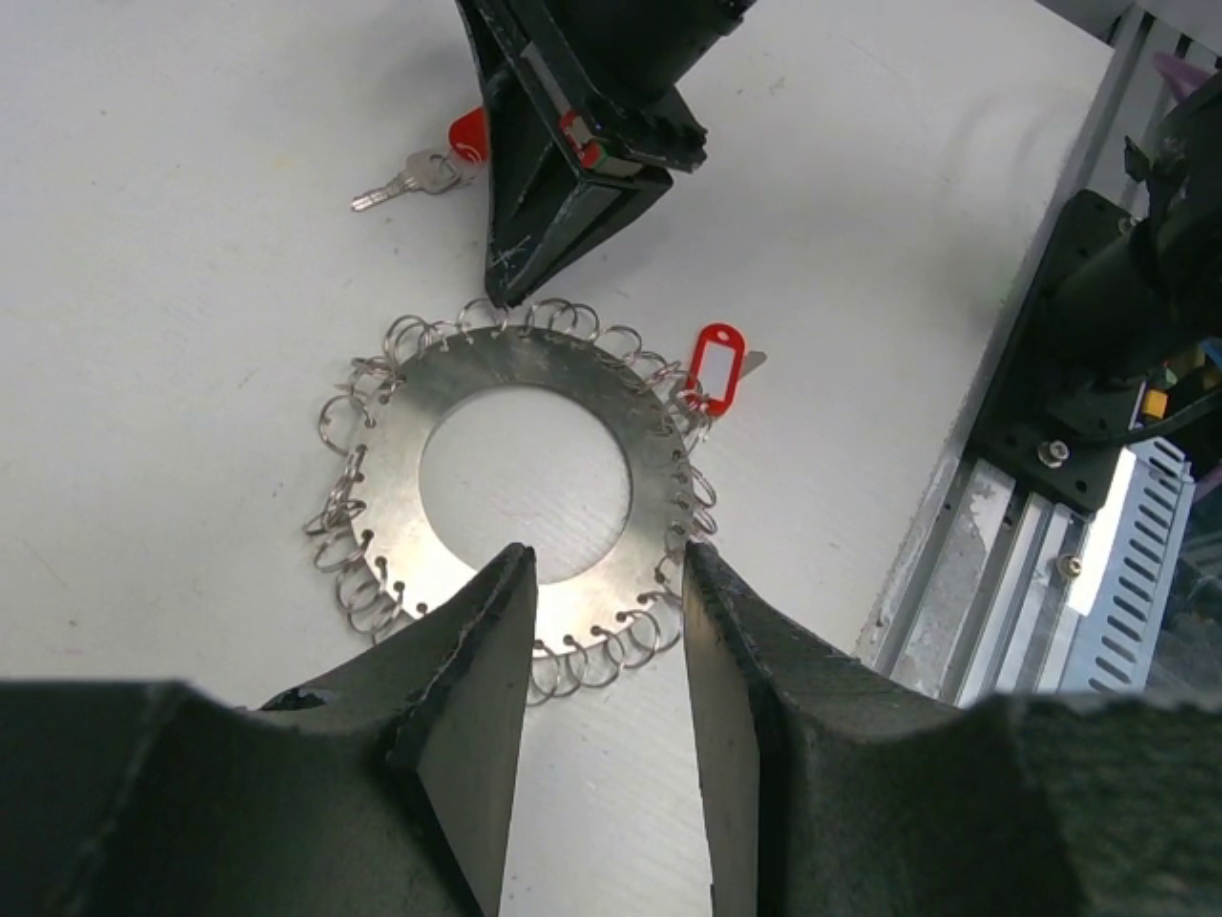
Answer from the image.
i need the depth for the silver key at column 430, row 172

Estimated at 35.1 cm.

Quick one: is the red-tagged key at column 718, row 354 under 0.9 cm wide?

No

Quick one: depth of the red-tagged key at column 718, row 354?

Looks like 34.8 cm.

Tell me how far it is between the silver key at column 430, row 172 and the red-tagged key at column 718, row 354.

Around 16.0 cm, point to point.

